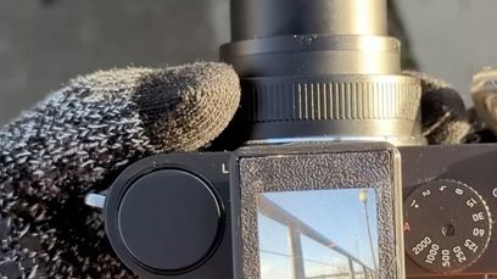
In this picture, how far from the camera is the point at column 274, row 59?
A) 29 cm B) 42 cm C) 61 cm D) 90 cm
A) 29 cm
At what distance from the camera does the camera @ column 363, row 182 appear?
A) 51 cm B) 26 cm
B) 26 cm
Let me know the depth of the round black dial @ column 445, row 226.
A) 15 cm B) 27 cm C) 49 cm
B) 27 cm
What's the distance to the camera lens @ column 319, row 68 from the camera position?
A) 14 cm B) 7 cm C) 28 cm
C) 28 cm
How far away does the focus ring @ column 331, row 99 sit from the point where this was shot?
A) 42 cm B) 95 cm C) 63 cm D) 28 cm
D) 28 cm
